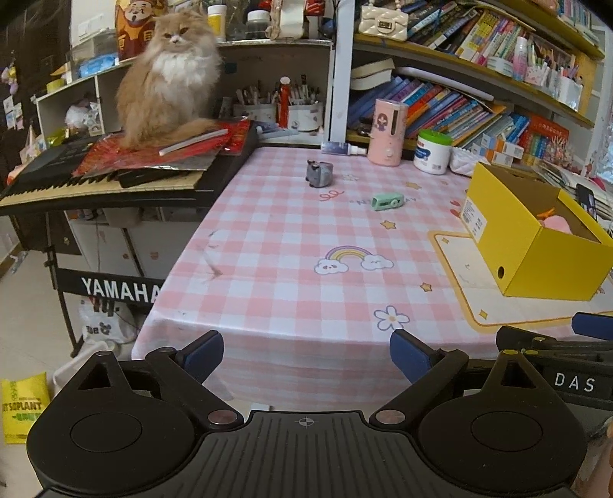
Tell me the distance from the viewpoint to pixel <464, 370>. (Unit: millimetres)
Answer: 82 millimetres
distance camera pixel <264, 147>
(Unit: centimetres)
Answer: 73.1 centimetres
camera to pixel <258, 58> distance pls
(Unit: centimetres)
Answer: 80.7 centimetres
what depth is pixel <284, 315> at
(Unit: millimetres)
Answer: 300 millimetres
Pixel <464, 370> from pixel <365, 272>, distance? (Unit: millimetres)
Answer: 279 millimetres
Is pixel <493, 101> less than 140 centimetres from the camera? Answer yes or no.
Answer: yes
